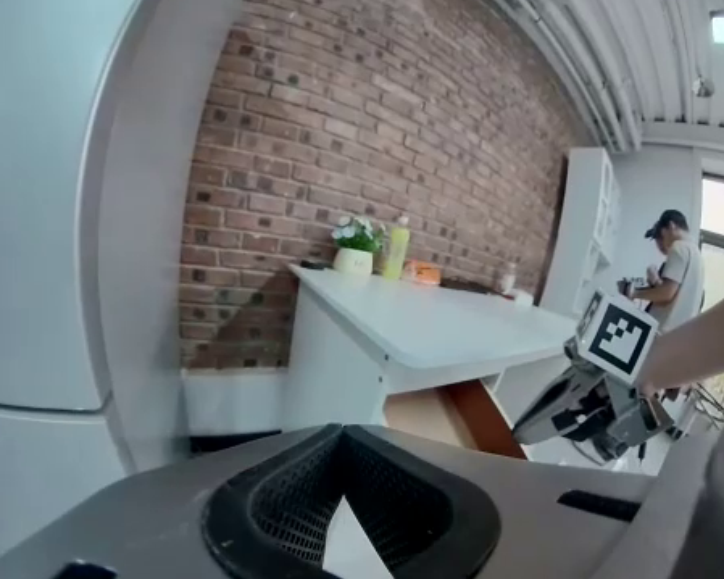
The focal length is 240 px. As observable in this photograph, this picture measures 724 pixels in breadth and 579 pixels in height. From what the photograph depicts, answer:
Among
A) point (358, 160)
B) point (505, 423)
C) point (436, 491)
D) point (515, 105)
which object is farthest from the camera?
point (515, 105)

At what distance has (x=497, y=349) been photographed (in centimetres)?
34.8

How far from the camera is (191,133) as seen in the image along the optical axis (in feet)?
1.404

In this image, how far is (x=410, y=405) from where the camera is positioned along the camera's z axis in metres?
0.488

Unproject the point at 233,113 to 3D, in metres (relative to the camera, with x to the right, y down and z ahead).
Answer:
(-0.354, -0.515, 0.569)

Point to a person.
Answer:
(671, 273)

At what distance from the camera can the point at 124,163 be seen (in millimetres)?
155

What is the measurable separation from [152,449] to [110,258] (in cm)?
30.7

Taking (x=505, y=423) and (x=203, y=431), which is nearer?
(x=505, y=423)

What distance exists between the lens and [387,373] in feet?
1.001

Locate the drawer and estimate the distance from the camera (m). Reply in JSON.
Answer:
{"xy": [453, 415], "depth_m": 0.515}

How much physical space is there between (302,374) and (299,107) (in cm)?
80.1

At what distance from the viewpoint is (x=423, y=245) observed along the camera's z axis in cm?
101.3

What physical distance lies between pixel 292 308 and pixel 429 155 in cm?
79.6

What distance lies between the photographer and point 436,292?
79.2 cm

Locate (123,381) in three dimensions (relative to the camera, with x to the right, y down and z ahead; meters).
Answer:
(-0.257, 0.097, 0.183)

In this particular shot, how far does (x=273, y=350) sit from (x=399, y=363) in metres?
0.630

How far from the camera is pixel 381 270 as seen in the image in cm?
89.5

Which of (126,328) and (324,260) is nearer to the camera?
(126,328)
